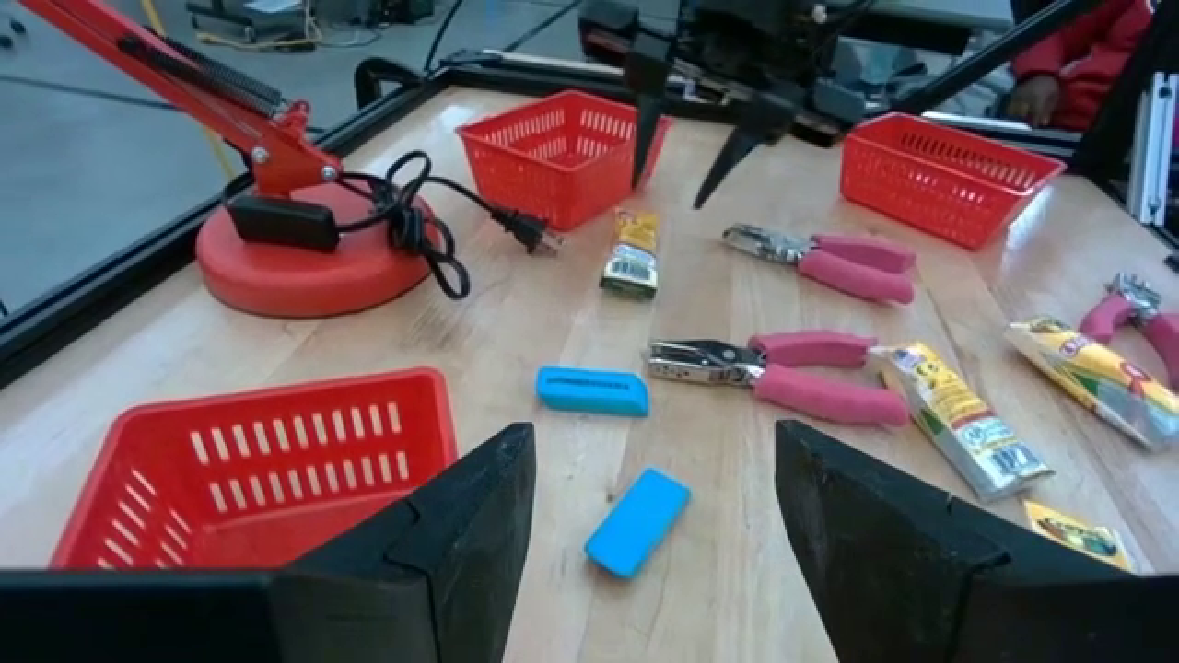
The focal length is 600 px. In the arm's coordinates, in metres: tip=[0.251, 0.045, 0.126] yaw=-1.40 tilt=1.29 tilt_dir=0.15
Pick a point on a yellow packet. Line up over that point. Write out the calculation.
Yellow packet: at (1108, 383)
Where the gripper would land: below the picture
Gap right in the picture ≈ 0.283 m
Gap up in the picture ≈ 0.173 m
Picture right, in the arm's axes = (cos(yaw), sin(yaw)) = (cos(-1.40), sin(-1.40)) = (0.170, -0.985)
Picture up, in the arm's axes = (-sin(yaw), cos(yaw)) = (0.985, 0.170)
Move = gap right × picture right + gap up × picture up = 0.283 × (0.170, -0.985) + 0.173 × (0.985, 0.170) = (0.219, -0.249) m
New position = tip + move = (0.251, 0.045) + (0.219, -0.249) = (0.470, -0.204) m
Distance to move = √(0.219² + (-0.249)²) = 0.332 m
Lined up before moving (within 0.02 m)? 0.332 ≥ 0.02, so no
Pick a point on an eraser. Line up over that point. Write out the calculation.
Eraser: at (636, 525)
Where the gripper would land: below the picture
Gap right in the picture ≈ 0.017 m
Gap up in the picture ≈ 0.078 m
Picture right, in the arm's axes = (cos(yaw), sin(yaw)) = (cos(-1.40), sin(-1.40)) = (0.170, -0.985)
Picture up, in the arm's axes = (-sin(yaw), cos(yaw)) = (0.985, 0.170)
Move = gap right × picture right + gap up × picture up = 0.017 × (0.170, -0.985) + 0.078 × (0.985, 0.170) = (0.080, -0.003) m
New position = tip + move = (0.251, 0.045) + (0.080, -0.003) = (0.331, 0.042) m
Distance to move = √(0.080² + (-0.003)²) = 0.080 m
Lined up before moving (within 0.02 m)? 0.080 ≥ 0.02, so no
